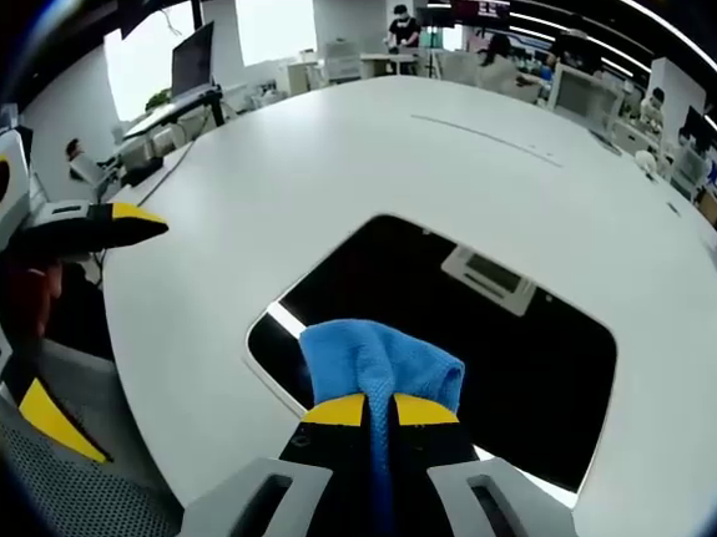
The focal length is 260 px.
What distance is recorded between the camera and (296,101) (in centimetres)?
64.0

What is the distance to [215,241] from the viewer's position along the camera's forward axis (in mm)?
232

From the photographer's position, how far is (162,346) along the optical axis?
0.157m

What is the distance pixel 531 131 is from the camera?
0.429 meters

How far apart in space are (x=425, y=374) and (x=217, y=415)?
0.125m

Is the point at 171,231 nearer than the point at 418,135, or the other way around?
the point at 171,231

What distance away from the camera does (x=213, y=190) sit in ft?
1.010

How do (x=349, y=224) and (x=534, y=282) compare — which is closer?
(x=534, y=282)

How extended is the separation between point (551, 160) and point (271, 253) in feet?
1.475

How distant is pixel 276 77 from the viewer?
3846 mm

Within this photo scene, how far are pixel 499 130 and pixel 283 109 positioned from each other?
1.707ft

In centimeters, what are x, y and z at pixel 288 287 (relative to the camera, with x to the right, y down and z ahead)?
(-5.1, 1.3, 18.6)

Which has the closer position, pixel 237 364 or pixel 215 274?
pixel 237 364

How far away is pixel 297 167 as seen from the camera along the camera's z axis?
317 mm

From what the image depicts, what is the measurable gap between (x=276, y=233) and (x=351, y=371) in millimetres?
154

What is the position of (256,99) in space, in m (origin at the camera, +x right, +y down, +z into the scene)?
(-1.858, -3.075, 3.782)

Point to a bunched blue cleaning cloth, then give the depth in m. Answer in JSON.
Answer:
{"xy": [379, 360], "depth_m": 0.116}

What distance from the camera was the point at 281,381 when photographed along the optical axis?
136 mm
